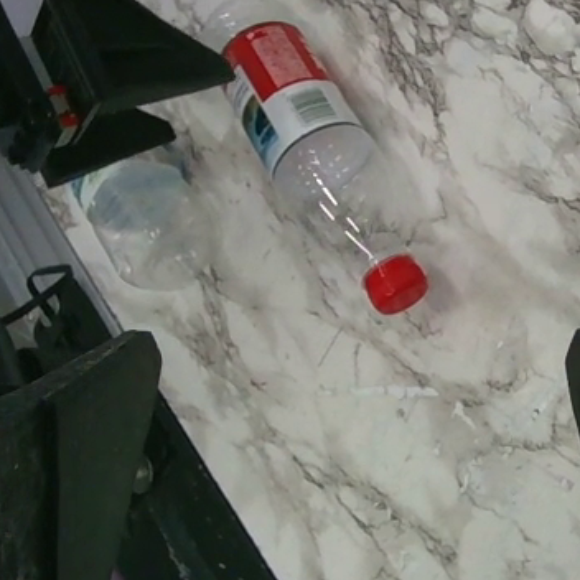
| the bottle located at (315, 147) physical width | 6.0 centimeters. |
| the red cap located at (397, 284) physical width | 3.1 centimeters. |
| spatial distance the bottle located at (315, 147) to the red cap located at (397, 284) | 9.3 centimeters. |
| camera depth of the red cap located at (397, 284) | 37.4 centimeters. |
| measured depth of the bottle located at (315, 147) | 40.2 centimeters. |
